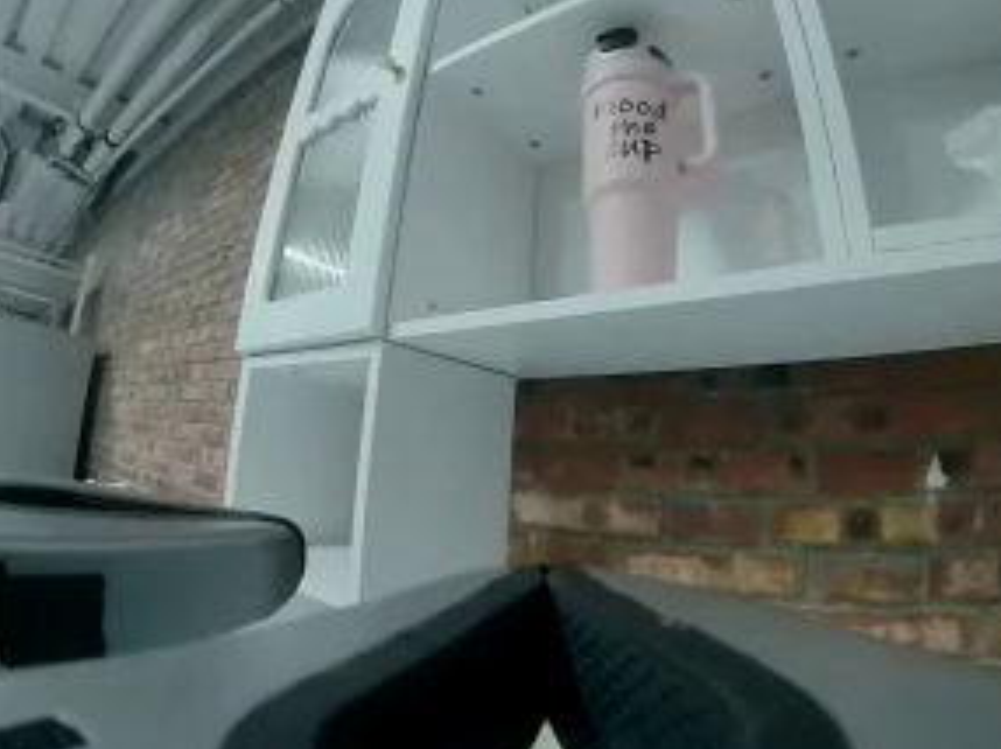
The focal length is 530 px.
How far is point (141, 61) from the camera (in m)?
1.718
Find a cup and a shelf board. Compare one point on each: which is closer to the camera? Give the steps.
Cup: pixel (628, 166), depth ≈ 42.2 cm
Shelf board: pixel (831, 306), depth ≈ 33.0 cm
Comparison: 33.0 < 42.2
Closer to the camera: shelf board
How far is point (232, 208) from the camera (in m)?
1.525
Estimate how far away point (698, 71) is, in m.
0.546
